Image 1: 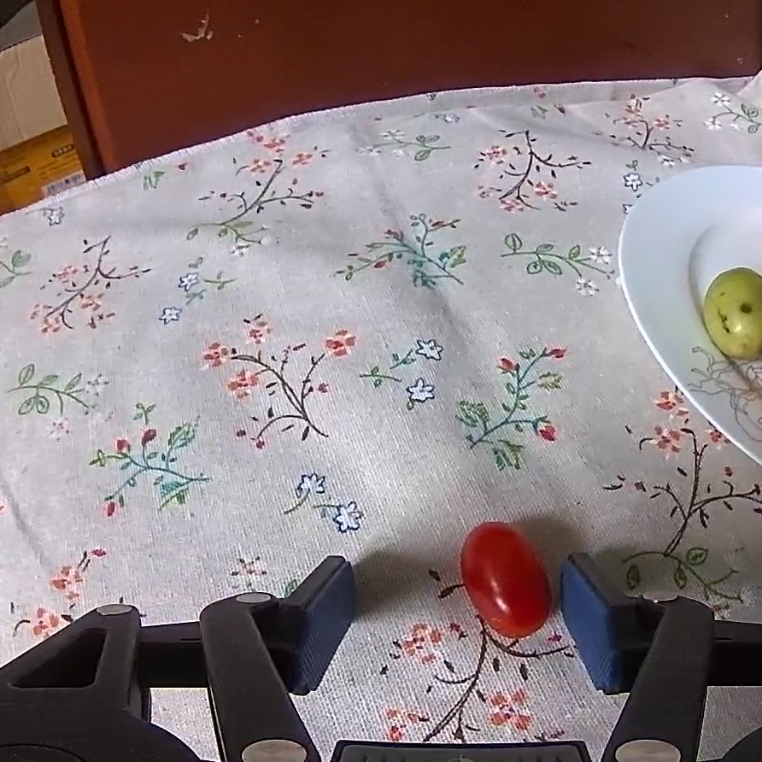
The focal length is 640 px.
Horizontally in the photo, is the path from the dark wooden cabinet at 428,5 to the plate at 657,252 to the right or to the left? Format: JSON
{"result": "right"}
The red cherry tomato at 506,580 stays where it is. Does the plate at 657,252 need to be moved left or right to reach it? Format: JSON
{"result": "left"}
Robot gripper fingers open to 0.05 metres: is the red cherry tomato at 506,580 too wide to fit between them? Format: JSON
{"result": false}
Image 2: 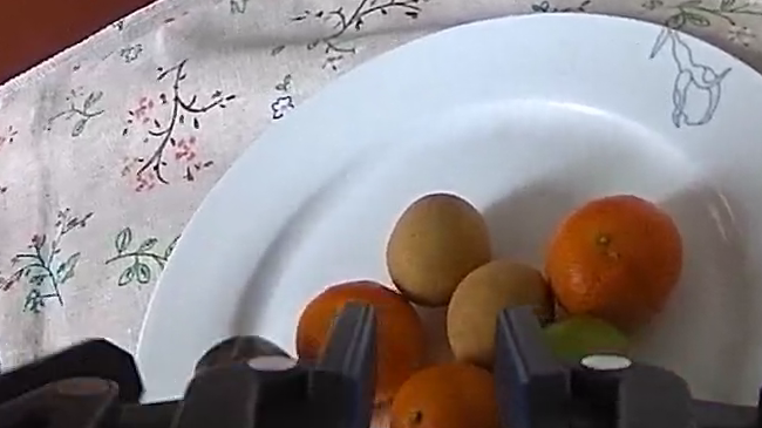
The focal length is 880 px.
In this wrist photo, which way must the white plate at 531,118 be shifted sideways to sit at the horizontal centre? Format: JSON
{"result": "left"}
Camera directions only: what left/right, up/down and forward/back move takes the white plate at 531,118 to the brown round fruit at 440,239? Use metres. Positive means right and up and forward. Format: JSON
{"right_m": -0.029, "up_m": -0.031, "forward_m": -0.044}
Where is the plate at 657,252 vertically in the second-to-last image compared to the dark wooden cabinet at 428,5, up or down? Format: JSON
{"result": "down"}
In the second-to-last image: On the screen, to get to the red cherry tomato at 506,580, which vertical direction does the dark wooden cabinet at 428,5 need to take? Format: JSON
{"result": "down"}
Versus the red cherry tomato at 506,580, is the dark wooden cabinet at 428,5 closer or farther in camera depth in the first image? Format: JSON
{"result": "farther"}
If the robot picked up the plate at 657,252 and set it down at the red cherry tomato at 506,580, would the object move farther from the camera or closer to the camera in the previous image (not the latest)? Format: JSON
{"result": "closer"}
